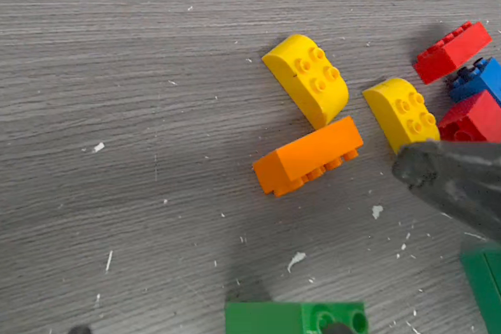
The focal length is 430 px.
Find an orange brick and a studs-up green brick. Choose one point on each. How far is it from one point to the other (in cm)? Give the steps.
Orange brick: pixel (298, 163), depth ≈ 24.6 cm
Studs-up green brick: pixel (273, 333), depth ≈ 18.4 cm
Gap in the image plane ≈ 6.6 cm
Depth gap = 24.6 - 18.4 = 6.2 cm
Straight-line distance = sqrt(gap in the image plane^2 + depth gap^2) = sqrt(6.6^2 + 6.2^2) = 9.1 cm
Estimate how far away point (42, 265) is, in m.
0.208
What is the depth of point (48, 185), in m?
0.221
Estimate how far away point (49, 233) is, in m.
0.214
